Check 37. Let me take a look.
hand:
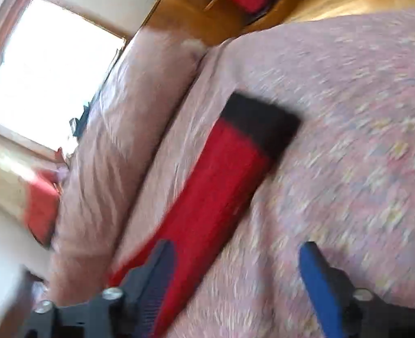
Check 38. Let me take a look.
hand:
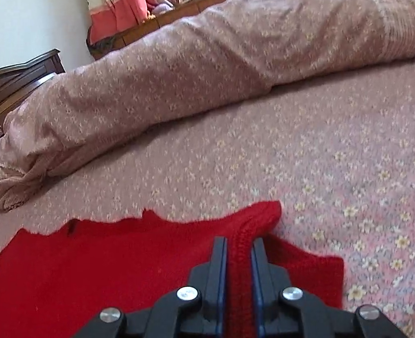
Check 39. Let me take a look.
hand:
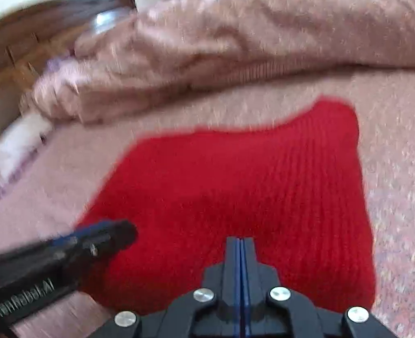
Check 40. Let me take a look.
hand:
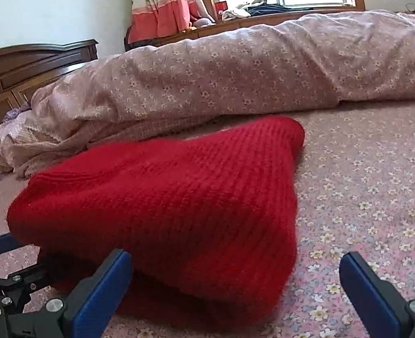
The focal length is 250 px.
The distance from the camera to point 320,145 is 29cm.
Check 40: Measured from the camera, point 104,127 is 46cm away.
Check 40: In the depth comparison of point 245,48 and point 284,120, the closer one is point 284,120.
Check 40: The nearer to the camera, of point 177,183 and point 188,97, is point 177,183.
